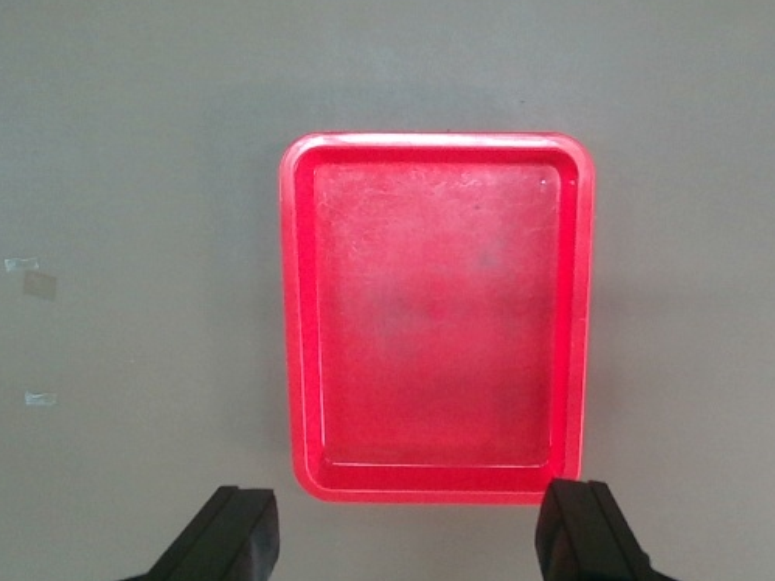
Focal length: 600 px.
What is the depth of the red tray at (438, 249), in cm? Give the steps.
Actual size ≈ 33.0 cm
Edge pixels: (436, 134), (436, 500)
Apparent size = 500 − 134 = 366 px
Distance = focal length × actual size / apparent size = 600 × 33.0 / 366 = 54.1 cm
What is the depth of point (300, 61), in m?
0.517
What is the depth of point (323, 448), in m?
0.578
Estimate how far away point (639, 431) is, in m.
0.572
